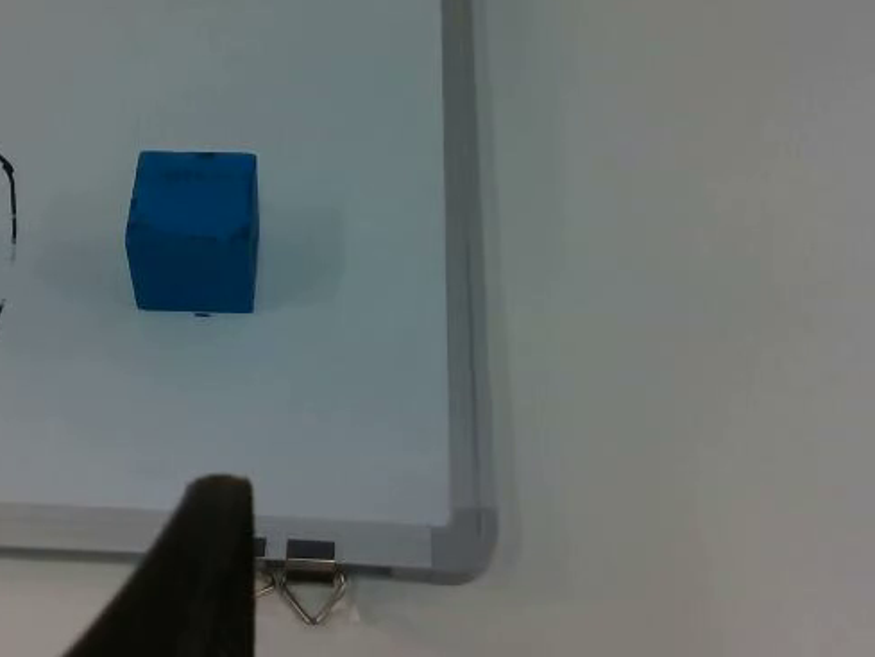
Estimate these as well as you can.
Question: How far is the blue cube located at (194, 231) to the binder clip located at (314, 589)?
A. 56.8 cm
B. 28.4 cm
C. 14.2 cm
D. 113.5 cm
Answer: C

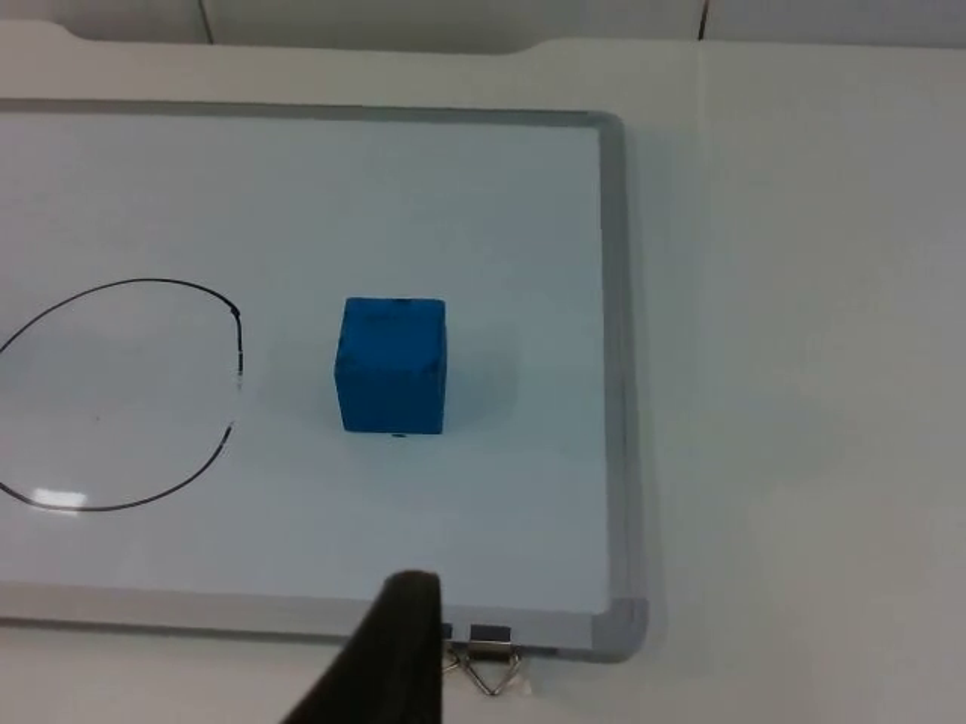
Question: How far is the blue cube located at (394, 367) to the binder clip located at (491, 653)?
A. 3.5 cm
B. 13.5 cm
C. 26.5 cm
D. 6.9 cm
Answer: B

